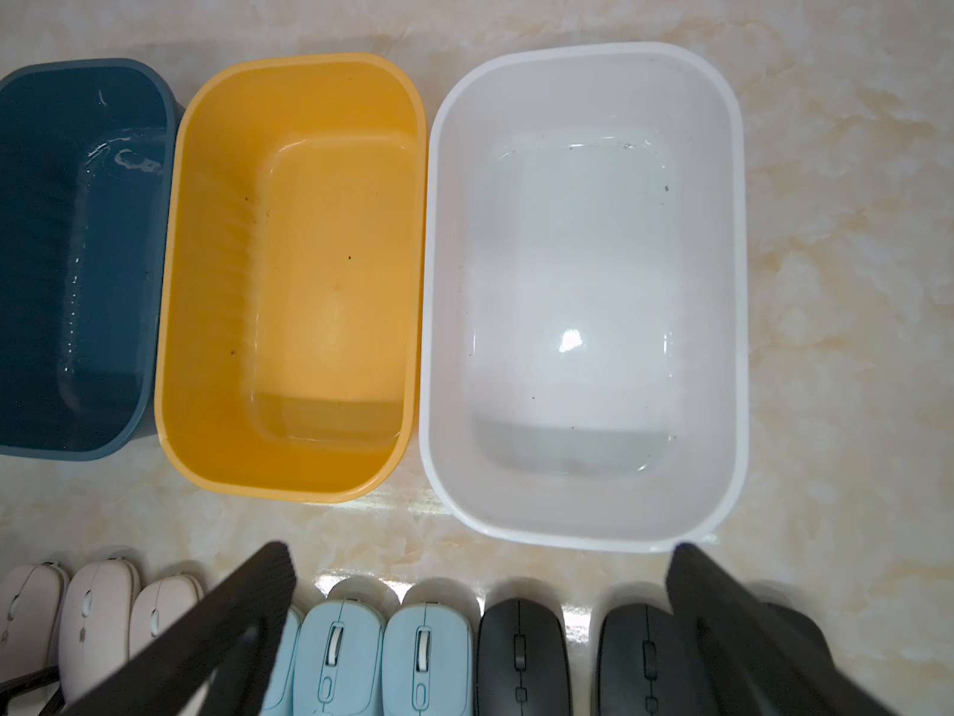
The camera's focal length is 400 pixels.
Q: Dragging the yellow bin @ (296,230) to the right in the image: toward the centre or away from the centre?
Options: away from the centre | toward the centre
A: toward the centre
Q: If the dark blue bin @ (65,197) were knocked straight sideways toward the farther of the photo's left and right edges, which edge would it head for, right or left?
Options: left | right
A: right
